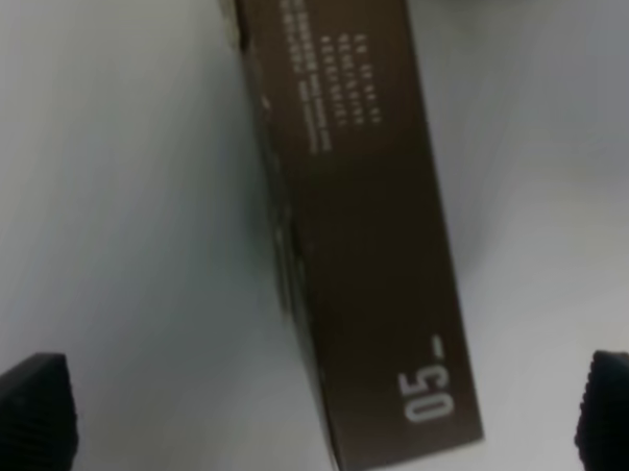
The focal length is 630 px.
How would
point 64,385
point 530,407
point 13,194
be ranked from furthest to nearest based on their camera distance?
point 530,407 > point 13,194 > point 64,385

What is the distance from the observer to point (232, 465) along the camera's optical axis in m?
0.200

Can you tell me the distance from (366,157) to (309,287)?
28mm

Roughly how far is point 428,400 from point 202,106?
106 mm

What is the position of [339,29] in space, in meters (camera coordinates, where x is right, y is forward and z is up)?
(0.005, 0.122, 0.039)

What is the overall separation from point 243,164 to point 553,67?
0.099m

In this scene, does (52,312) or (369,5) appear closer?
(369,5)

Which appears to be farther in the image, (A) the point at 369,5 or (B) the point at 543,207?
(B) the point at 543,207

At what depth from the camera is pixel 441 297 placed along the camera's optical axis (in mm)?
132

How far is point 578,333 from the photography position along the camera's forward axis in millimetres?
206

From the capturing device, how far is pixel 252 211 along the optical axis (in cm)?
19.2

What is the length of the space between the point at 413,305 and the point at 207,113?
0.300 ft

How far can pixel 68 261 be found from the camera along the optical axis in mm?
188

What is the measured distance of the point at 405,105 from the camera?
0.126 m

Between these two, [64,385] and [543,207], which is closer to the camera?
[64,385]

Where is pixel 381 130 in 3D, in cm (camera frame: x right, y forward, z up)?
(1.3, 12.6, 2.1)

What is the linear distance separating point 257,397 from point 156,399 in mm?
30

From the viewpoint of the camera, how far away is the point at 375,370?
0.131 metres

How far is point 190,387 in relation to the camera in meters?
0.196

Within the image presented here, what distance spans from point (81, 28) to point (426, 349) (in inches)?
5.12

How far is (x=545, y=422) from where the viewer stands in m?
0.209

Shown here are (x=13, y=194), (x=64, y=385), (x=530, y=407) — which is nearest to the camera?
(x=64, y=385)

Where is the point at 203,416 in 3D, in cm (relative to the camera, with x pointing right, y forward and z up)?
(-3.4, 19.7, -5.6)
